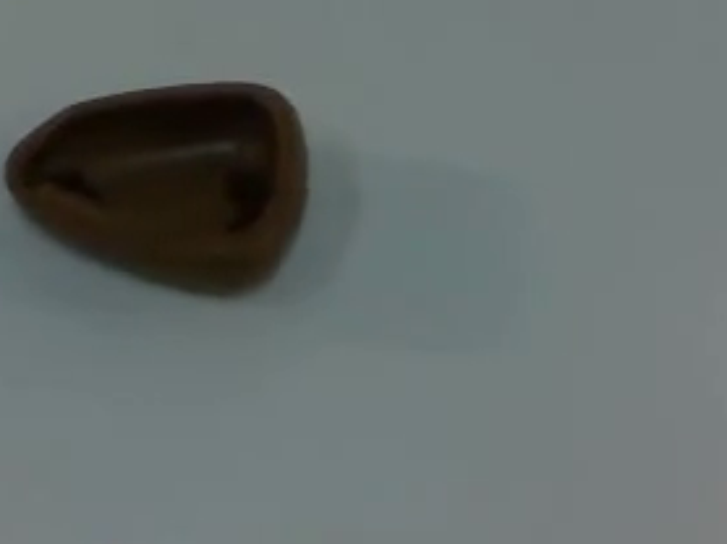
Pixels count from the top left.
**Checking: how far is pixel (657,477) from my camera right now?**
45.0 cm.

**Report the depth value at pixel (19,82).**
54.1 cm.

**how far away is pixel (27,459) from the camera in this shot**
44.6 cm.

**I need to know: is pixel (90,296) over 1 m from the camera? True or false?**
False.

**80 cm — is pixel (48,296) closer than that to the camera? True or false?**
True.

